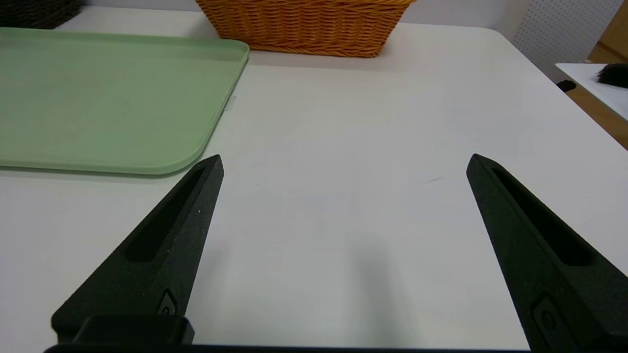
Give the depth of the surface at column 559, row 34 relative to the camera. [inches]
Somewhere near 51.1 in.
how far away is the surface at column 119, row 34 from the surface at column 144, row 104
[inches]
Around 9.5 in, point to point.
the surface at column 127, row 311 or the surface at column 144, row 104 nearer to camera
The surface at column 127, row 311, by the look of it.
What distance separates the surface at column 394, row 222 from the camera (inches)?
I'd estimate 9.0 in.
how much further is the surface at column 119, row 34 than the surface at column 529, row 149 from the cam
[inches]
The gap is 6.4 in.
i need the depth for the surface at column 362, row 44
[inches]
Around 16.9 in.
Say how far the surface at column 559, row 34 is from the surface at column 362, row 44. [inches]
I get 52.8 in.
